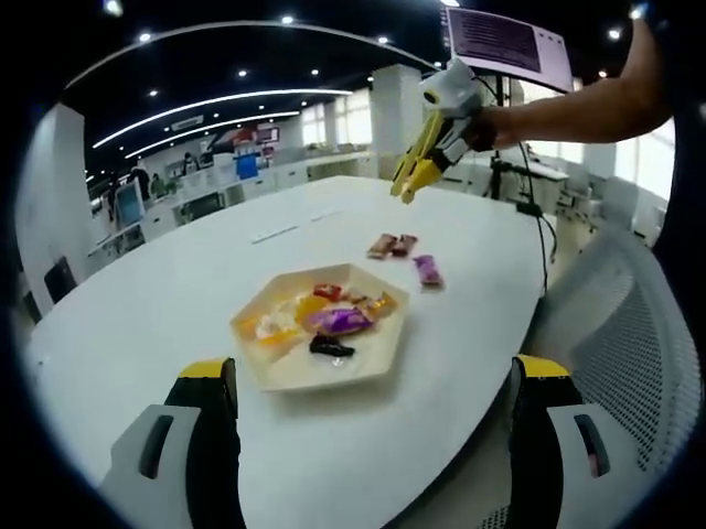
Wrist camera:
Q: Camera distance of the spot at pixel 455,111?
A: 0.248 meters from the camera.
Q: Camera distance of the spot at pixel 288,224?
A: 0.639 meters from the camera.
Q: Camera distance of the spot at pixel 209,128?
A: 4.502 meters from the camera.
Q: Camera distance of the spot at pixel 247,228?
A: 0.654 meters from the camera.
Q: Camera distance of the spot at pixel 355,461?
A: 0.138 meters from the camera.
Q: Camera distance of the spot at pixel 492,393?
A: 0.179 meters from the camera.
